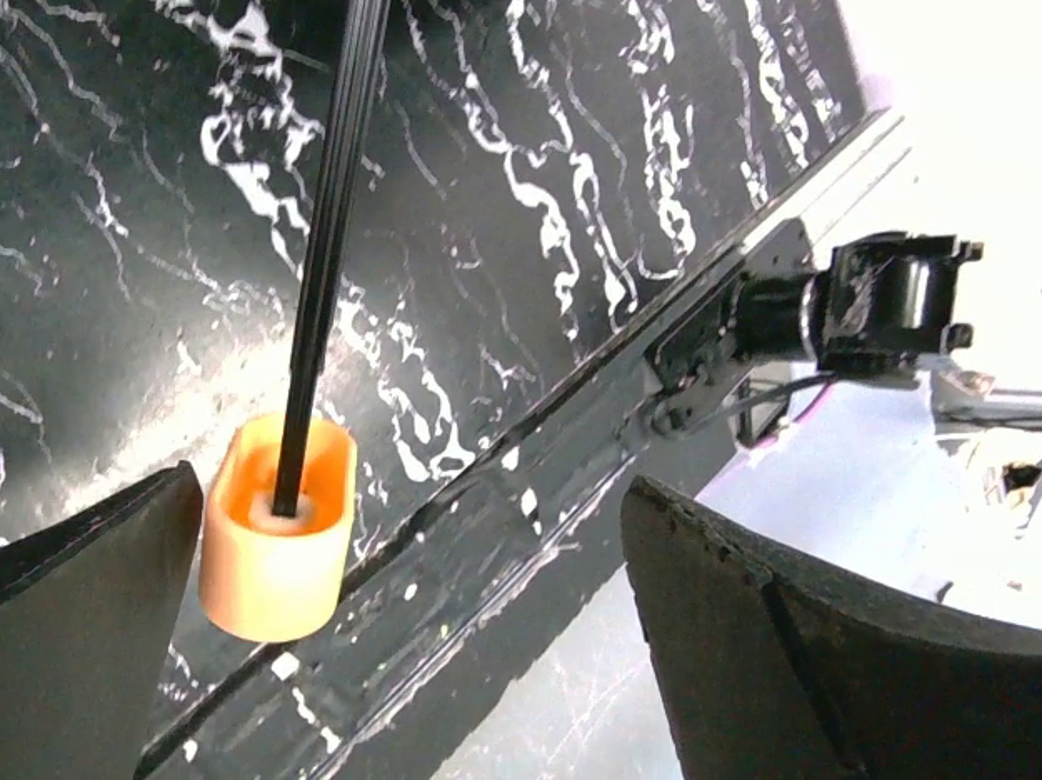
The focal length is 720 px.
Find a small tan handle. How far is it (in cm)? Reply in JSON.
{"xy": [274, 559], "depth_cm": 11.7}
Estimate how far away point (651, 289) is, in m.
0.473
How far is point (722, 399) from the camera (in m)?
0.509
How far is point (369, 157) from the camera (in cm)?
35.8
